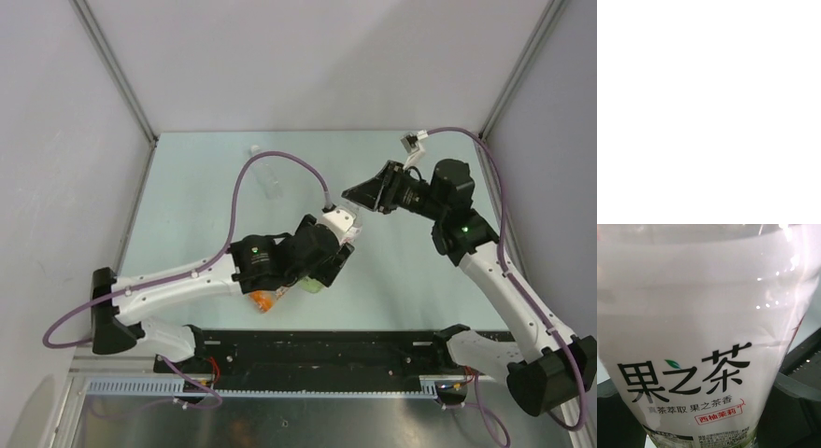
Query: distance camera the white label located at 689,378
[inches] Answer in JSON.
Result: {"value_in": 1.8}
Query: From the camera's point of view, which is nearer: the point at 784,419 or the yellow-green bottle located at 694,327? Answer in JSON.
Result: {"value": "yellow-green bottle located at 694,327"}
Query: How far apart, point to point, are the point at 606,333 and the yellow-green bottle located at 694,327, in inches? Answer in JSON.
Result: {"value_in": 0.9}
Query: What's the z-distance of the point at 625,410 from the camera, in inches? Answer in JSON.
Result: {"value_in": 3.2}
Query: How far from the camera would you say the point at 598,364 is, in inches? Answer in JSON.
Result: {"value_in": 14.8}
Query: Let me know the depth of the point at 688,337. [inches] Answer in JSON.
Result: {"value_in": 1.7}
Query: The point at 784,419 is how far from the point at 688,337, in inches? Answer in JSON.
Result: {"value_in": 2.4}
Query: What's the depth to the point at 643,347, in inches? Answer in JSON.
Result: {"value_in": 1.7}
